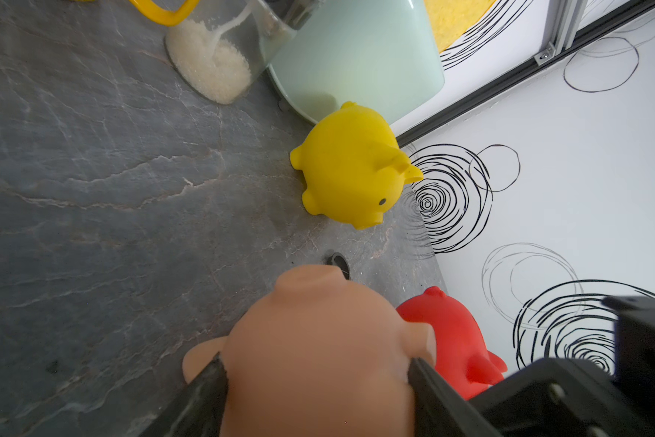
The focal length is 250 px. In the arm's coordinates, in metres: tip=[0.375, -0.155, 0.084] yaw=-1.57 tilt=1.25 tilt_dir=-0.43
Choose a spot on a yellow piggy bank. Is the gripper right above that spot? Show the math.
Yellow piggy bank: at (347, 169)
Where the gripper would land: (316, 366)
Offset right in the picture ≈ 0.065 m
Offset up in the picture ≈ 0.156 m
Picture right, in the arm's axes = (cos(yaw), sin(yaw)) = (cos(-1.57), sin(-1.57)) = (0.001, -1.000)
Picture up, in the arm's axes = (-sin(yaw), cos(yaw)) = (1.000, 0.001)
Move = offset right × picture right + offset up × picture up = 0.065 × (0.001, -1.000) + 0.156 × (1.000, 0.001) = (0.156, -0.065) m
Target = tip + move = (0.375, -0.155) + (0.156, -0.065) = (0.531, -0.220) m
Length of the move = √(0.156² + (-0.065)²) = 0.169 m
Lined up (within 0.02 m)? 0.169 ≥ 0.02, so no
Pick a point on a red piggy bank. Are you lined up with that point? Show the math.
Red piggy bank: at (450, 336)
Where the gripper would land: (316, 366)
Offset right in the picture ≈ 0.219 m
Offset up in the picture ≈ 0.041 m
Picture right, in the arm's axes = (cos(yaw), sin(yaw)) = (cos(-1.57), sin(-1.57)) = (0.001, -1.000)
Picture up, in the arm's axes = (-sin(yaw), cos(yaw)) = (1.000, 0.001)
Move = offset right × picture right + offset up × picture up = 0.219 × (0.001, -1.000) + 0.041 × (1.000, 0.001) = (0.041, -0.219) m
Target = tip + move = (0.375, -0.155) + (0.041, -0.219) = (0.416, -0.374) m
Length of the move = √(0.041² + (-0.219)²) = 0.223 m
Lined up (within 0.02 m)? 0.223 ≥ 0.02, so no
